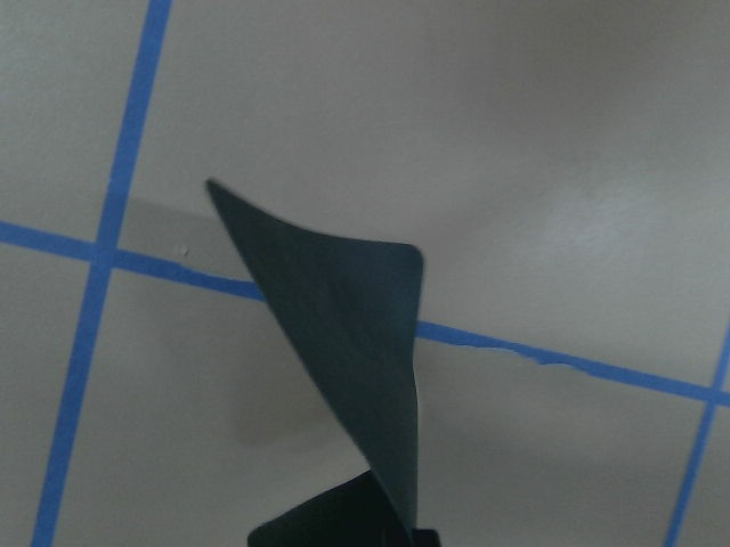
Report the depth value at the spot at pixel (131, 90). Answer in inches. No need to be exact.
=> 10
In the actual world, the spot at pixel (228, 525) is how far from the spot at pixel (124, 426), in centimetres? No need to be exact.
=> 8
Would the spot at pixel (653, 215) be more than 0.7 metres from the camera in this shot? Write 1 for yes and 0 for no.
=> 0
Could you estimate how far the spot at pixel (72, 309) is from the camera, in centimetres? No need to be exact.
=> 25
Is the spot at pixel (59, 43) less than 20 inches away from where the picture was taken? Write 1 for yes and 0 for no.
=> 1
